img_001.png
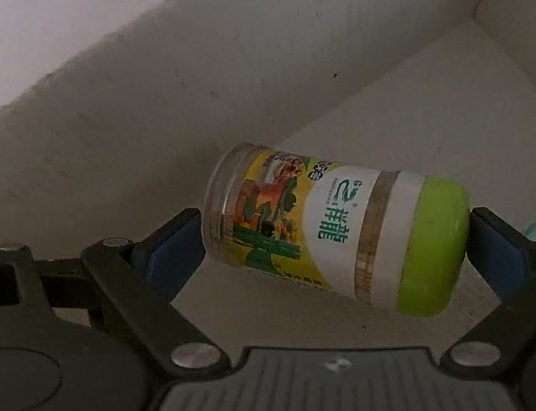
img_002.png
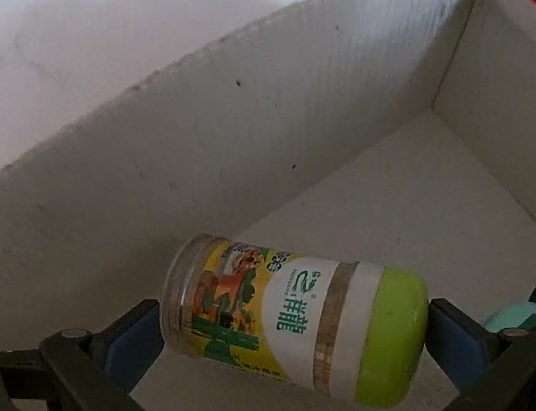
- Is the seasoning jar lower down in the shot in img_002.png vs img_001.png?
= yes
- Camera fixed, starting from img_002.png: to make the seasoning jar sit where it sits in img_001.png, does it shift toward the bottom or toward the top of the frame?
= toward the top
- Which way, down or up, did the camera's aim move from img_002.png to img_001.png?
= down
